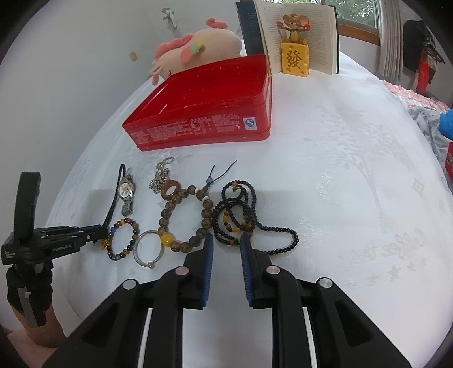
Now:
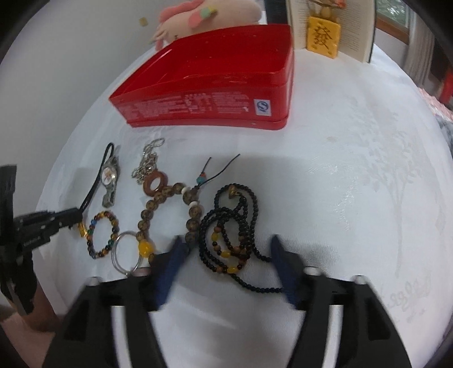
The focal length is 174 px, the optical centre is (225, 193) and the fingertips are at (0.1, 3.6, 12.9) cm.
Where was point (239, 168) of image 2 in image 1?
[237, 169]
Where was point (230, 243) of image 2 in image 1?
[237, 222]
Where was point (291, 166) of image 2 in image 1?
[277, 163]
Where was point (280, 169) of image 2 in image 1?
[269, 166]
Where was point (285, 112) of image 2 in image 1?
[267, 125]
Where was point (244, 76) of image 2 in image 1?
[234, 101]
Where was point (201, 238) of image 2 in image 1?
[214, 222]
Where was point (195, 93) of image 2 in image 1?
[199, 117]
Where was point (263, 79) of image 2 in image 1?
[248, 101]
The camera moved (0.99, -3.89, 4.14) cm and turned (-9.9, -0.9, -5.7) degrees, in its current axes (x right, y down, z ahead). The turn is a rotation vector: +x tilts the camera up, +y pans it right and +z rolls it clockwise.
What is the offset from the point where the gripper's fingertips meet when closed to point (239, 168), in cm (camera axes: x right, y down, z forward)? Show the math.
Same point in image 1: (237, 169)
Lens distortion: small
Without the rotation = (237, 169) rotated by (9.9, 0.9, 5.7) degrees = (244, 139)
Shift in y = 139 − 168 = -29 px
Pixels from centre = 139 − 193 = -54 px
Depth = (focal length × move down − pixels from centre × move ahead) / shift = (174 × (-3.89) − (-54) × 4.14) / (-29) = (-676.86 − (-223.56)) / (-29) = -453.3 / (-29) = 15.6 cm
Right of the camera = (x − centre x) × depth / focal length = (239 − 225) × 15.6 / 174 = 1.3 cm
Down from the camera = (y − centre y) × depth / focal length = (168 − 193) × 15.6 / 174 = -2.2 cm
Offset = (right, down, depth) − fingertips = (1.3, -2.2, 15.6) − (0.1, 3.6, 12.9) = (1.2, -5.8, 2.7) cm
Is that point where the fingertips would close? no
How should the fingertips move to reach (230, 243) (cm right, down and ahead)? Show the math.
Same point in image 1: (237, 222)
Lens distortion: small
Without the rotation = (237, 222) rotated by (9.9, 0.9, 5.7) degrees = (238, 193)
Shift in y = 193 − 243 = -50 px
Pixels from centre = 193 − 193 = 0 px
Depth = (focal length × move down − pixels from centre × move ahead) / shift = (174 × (-3.89) − 0 × 4.14) / (-50) = (-676.86 − 0) / (-50) = -676.86 / (-50) = 13.5 cm
Right of the camera = (x − centre x) × depth / focal length = (230 − 225) × 13.5 / 174 = 0.4 cm
Down from the camera = (y − centre y) × depth / focal length = (243 − 193) × 13.5 / 174 = 3.9 cm
Offset = (right, down, depth) − fingertips = (0.4, 3.9, 13.5) − (0.1, 3.6, 12.9) = (0.3, 0.3, 0.6) cm
Is that point where the fingertips would close? yes
